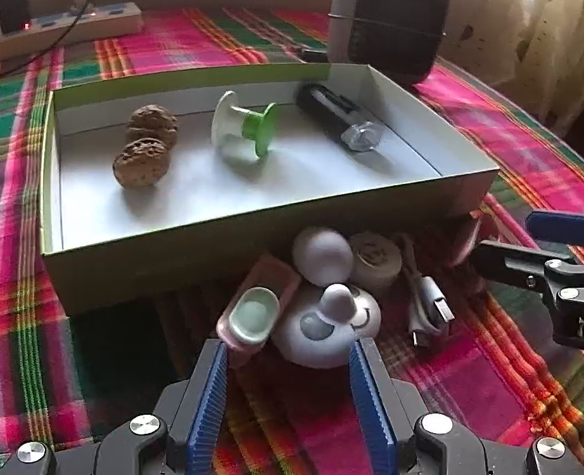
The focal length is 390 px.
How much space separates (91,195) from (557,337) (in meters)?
0.218

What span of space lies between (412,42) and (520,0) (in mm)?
565

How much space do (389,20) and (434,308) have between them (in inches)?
11.21

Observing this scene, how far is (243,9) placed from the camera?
523 millimetres

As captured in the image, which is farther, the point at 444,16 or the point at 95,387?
the point at 444,16

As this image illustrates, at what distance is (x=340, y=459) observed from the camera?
118 mm

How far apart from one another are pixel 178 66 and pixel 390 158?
20.3 centimetres

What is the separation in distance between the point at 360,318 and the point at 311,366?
0.082 ft

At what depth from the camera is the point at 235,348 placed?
0.120 m

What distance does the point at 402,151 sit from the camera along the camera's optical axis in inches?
10.53

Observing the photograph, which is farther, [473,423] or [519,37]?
[519,37]

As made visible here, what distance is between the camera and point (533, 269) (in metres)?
0.144

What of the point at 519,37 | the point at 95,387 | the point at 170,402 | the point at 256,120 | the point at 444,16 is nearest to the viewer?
the point at 170,402

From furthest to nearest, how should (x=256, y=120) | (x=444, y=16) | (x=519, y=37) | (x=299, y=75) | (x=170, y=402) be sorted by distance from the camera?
(x=519, y=37), (x=444, y=16), (x=299, y=75), (x=256, y=120), (x=170, y=402)

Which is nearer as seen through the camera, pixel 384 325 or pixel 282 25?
pixel 384 325

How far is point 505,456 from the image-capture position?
0.066 meters

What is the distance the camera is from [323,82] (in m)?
0.283

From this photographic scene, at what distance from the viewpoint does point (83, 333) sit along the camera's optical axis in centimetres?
13.3

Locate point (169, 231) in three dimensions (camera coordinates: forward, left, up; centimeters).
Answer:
(12.9, 4.2, 0.2)

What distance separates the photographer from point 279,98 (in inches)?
10.86

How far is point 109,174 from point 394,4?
28.7 cm

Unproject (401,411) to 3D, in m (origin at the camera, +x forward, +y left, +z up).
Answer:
(0.081, -0.025, -0.040)

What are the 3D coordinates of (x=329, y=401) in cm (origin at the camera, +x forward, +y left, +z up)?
(13.4, -1.4, -6.0)
